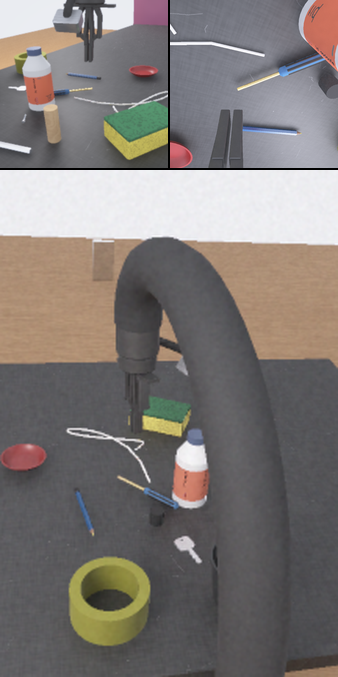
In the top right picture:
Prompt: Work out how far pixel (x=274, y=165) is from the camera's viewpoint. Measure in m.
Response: 0.342 m.

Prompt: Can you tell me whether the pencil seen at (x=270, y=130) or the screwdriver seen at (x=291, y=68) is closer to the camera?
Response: The screwdriver.

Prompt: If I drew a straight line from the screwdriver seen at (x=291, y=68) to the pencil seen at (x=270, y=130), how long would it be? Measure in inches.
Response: 4.7 in.

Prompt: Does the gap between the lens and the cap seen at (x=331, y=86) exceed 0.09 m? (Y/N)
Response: Y.

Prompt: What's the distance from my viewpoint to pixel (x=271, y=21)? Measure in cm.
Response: 17.4 cm.

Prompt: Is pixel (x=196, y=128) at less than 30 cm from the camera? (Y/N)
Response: Y.

